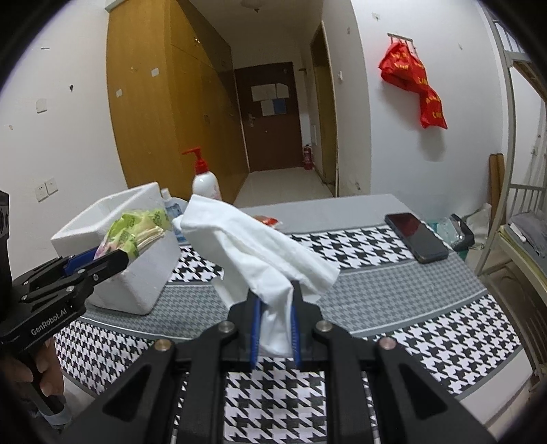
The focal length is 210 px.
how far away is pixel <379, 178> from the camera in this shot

122.8 cm

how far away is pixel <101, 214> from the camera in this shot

33.0 cm

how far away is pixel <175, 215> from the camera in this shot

43.2 cm

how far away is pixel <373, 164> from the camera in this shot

118.5 cm

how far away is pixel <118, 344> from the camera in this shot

21.7 cm

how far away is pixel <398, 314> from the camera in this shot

22.2 cm

